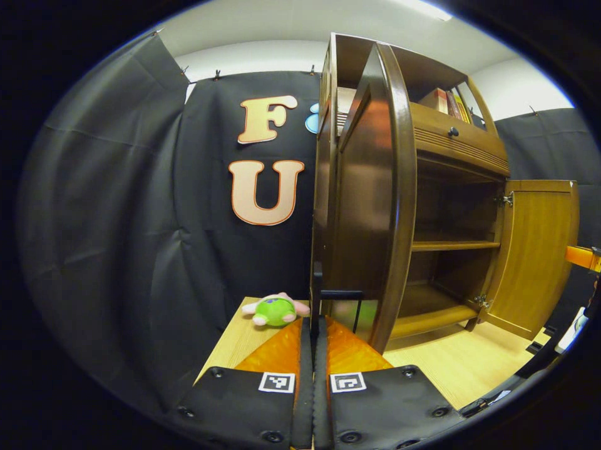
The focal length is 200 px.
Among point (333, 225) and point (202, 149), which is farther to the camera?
point (202, 149)

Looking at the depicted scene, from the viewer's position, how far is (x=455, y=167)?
0.355 m

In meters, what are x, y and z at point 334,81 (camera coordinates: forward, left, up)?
(0.349, -0.074, 0.383)

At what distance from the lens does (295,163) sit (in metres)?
0.820

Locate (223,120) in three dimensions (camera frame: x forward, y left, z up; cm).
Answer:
(80.8, 38.3, 57.8)

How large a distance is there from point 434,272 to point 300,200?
732 millimetres

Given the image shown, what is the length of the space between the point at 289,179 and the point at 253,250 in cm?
39.4

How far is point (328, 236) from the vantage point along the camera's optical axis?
381 mm

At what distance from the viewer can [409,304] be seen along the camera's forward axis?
60.9cm

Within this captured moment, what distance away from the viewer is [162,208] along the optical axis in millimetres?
674

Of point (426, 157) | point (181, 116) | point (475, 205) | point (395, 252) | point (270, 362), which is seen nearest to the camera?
point (270, 362)

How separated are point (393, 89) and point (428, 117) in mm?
340

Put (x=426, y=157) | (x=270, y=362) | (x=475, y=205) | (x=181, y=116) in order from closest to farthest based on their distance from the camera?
(x=270, y=362), (x=426, y=157), (x=475, y=205), (x=181, y=116)

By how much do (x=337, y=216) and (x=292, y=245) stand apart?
0.538 metres

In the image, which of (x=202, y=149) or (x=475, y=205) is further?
(x=202, y=149)

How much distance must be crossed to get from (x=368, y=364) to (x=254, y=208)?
0.825 metres

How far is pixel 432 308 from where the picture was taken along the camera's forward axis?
0.551 m

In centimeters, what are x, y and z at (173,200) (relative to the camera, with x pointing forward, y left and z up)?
(74.1, 55.3, 12.2)

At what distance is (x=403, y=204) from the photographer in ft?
0.423

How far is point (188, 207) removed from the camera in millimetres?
785

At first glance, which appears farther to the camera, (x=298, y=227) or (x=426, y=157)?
(x=298, y=227)

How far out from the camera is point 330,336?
4.40 inches

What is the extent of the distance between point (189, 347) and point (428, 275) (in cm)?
119.0
